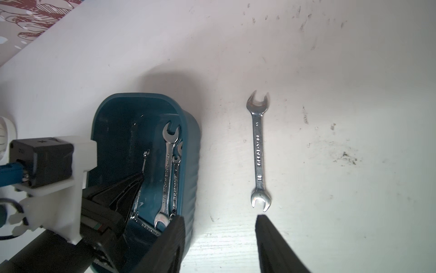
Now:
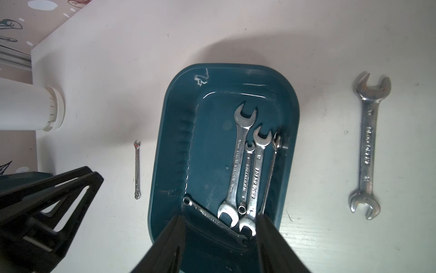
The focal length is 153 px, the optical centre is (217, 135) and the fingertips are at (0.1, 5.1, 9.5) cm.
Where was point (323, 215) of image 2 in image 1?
[235, 213]
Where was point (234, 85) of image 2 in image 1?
[156, 108]
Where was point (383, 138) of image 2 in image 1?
[269, 144]
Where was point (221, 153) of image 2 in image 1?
[155, 169]
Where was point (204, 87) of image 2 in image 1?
[133, 111]
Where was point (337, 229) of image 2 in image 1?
[245, 224]
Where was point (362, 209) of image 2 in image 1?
[260, 204]
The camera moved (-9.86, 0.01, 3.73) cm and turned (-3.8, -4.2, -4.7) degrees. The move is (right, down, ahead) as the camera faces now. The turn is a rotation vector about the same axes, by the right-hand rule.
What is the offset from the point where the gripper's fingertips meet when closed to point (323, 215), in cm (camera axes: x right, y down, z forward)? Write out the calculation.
Match in image 1: (235, 213)
Lens distortion: small
Corrected for the turn = (235, 213) rotated by (3.8, 4.2, 4.7) degrees = (240, 203)
Disparity in x = 240 − 323 = -83 px
Pixels from centre = 240 − 217 = 23 px
Depth = (focal length × move right − pixels from centre × move ahead) / disparity = (153 × (-9.86) − 23 × 3.73) / (-83) = (-1508.58 − 85.79) / (-83) = -1594.37 / (-83) = 19.2 cm
Right of the camera ≈ 13.4 cm
Down from the camera ≈ 9.4 cm
From the fingertips = (right, down, depth) − fingertips = (13.4, 9.4, 19.2) − (0.1, 5.1, 9.5) = (13.3, 4.3, 9.7) cm
Between the fingers? no
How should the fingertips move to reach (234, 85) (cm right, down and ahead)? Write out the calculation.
Match in image 1: (156, 108)
Lens distortion: small
Corrected for the turn = (156, 108) rotated by (3.8, 4.2, 4.7) degrees = (171, 94)
Disparity in x = 171 − 234 = -63 px
Pixels from centre = 171 − 217 = -46 px
Depth = (focal length × move right − pixels from centre × move ahead) / disparity = (153 × (-9.86) − (-46) × 3.73) / (-63) = (-1508.58 − (-171.58)) / (-63) = -1337 / (-63) = 21.2 cm
Right of the camera ≈ 2.3 cm
Down from the camera ≈ -6.5 cm
From the fingertips = (right, down, depth) − fingertips = (2.3, -6.5, 21.2) − (0.1, 5.1, 9.5) = (2.2, -11.6, 11.7) cm
Between the fingers? no
